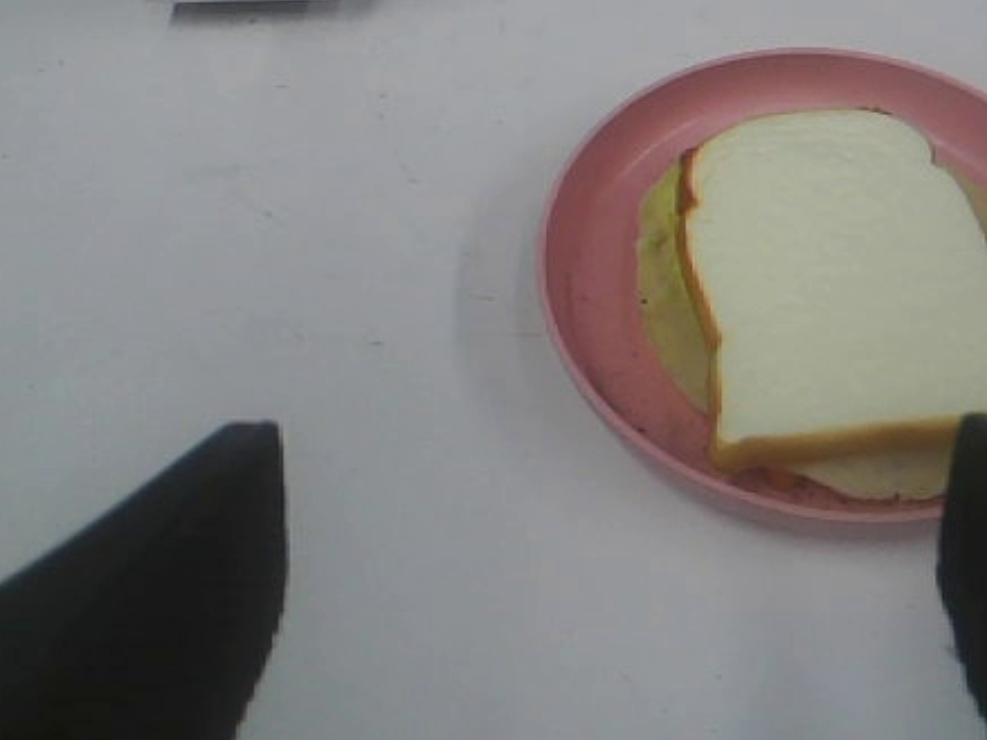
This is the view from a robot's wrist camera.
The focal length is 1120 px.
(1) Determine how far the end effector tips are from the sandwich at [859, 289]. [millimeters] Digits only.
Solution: 261
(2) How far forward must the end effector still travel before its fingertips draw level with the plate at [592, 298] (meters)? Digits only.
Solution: 0.284
